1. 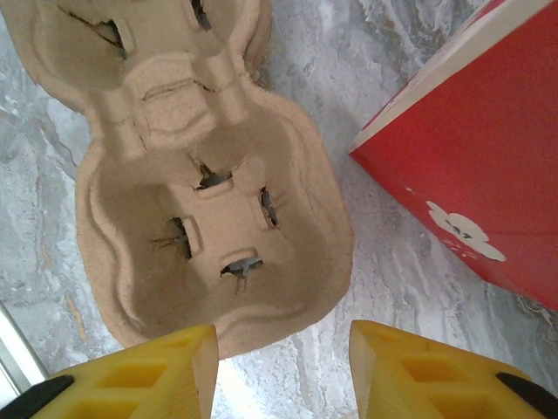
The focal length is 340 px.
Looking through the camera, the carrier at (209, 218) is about seven inches away.
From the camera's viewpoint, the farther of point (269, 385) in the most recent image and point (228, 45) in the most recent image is point (269, 385) in the most recent image.
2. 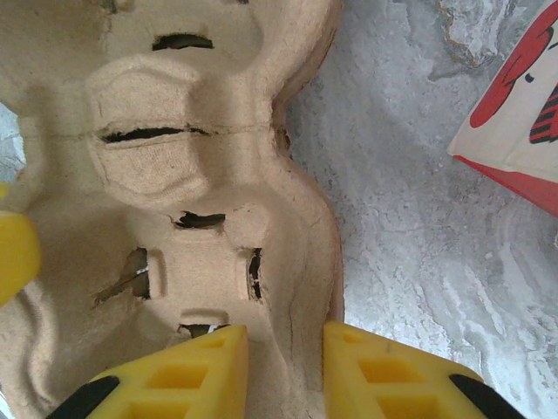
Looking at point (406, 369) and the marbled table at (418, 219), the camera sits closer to point (406, 369).
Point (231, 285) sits five inches from the camera.
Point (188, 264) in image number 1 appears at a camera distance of seven inches.
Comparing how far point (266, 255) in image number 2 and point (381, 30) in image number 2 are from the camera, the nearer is point (266, 255) in image number 2.
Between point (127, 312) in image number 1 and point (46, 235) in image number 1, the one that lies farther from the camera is point (46, 235) in image number 1.
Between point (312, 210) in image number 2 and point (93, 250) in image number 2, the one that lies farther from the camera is point (93, 250) in image number 2.
